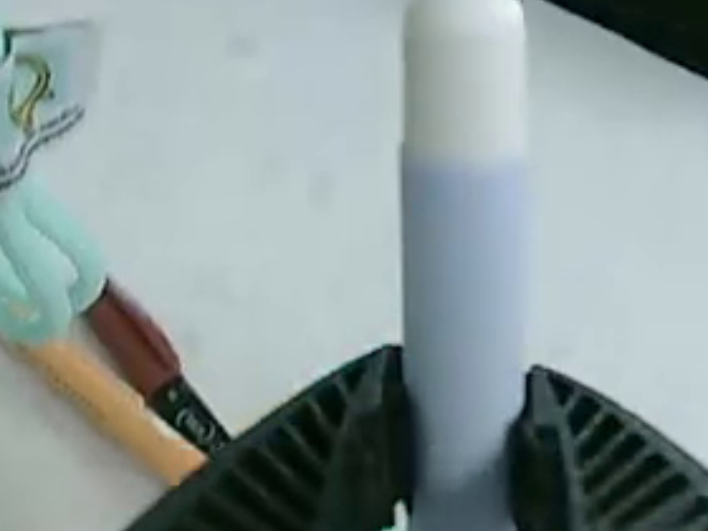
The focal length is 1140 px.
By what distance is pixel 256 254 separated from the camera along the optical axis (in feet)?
1.314

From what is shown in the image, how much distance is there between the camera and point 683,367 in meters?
0.432

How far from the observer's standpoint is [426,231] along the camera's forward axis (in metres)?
0.126

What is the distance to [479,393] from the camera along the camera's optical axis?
0.129 metres

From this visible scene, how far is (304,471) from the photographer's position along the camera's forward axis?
115 mm

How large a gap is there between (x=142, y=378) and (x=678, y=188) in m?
0.255

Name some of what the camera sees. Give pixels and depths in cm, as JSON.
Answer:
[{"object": "pen", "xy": [458, 231], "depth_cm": 12.4}]

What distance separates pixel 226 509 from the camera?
10.7 centimetres

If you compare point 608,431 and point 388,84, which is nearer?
point 608,431

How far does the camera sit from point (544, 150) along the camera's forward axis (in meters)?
0.492

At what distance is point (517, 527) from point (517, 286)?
2.9 centimetres

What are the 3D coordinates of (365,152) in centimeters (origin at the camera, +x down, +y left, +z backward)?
(-4.4, -0.4, -44.6)

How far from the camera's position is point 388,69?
48.6cm

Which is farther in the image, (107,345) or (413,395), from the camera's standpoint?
(107,345)

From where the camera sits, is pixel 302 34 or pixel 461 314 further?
pixel 302 34

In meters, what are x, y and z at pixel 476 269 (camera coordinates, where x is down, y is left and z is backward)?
(0.000, -0.013, -0.126)

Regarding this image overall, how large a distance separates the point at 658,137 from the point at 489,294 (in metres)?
0.412
